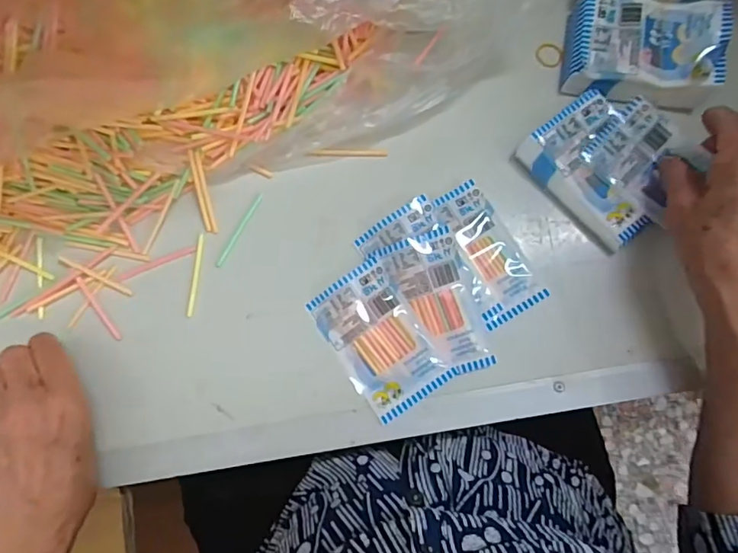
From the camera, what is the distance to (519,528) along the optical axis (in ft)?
1.09

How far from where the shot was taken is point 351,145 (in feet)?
1.31

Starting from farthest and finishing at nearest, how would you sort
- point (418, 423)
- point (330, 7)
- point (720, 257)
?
1. point (418, 423)
2. point (720, 257)
3. point (330, 7)

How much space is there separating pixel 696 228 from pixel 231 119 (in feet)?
1.07

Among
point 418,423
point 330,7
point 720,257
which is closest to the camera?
point 330,7

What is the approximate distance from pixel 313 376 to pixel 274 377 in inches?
1.15

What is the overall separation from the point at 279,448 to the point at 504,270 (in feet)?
0.68

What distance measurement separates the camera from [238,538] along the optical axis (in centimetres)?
54.0

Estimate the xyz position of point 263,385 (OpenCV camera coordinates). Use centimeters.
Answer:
(-7.8, 8.0, 38.7)

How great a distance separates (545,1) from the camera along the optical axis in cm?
35.9

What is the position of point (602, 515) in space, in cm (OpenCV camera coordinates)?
(18.9, 19.3, 42.7)

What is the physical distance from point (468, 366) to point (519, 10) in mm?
251

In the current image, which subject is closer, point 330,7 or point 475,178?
point 330,7

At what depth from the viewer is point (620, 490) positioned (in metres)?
0.98

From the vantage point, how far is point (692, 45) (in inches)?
15.34

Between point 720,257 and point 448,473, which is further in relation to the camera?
point 448,473

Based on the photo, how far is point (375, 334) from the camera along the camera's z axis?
1.252 feet

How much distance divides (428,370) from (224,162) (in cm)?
21.5

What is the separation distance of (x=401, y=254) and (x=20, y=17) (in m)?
0.30

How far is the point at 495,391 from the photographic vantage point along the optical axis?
0.39 metres

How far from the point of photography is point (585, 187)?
1.296 feet

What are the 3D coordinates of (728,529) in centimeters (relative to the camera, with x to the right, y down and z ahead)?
(22.5, 15.9, 33.0)

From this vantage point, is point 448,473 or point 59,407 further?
point 448,473
